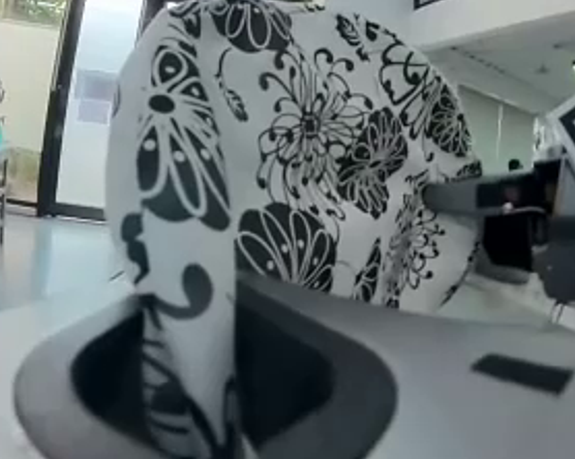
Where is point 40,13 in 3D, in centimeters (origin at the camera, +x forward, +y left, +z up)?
(142.9, 180.4, 150.9)

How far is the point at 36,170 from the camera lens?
1904 mm

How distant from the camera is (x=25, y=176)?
188.3 centimetres

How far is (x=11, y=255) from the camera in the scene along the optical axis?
4.653ft

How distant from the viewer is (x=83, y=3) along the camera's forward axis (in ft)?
5.137

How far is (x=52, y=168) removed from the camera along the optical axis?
196.4 cm

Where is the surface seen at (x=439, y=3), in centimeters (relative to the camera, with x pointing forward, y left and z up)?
(266.6, -174.7, 215.1)

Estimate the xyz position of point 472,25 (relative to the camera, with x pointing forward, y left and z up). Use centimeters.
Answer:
(250.8, -191.4, 174.4)

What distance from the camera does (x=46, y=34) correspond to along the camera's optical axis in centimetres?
152.5

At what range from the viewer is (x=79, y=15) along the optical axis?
159.1 cm

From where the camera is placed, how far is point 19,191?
1.900 metres

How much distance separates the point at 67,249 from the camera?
1734 millimetres

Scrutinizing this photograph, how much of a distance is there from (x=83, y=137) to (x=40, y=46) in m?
0.817
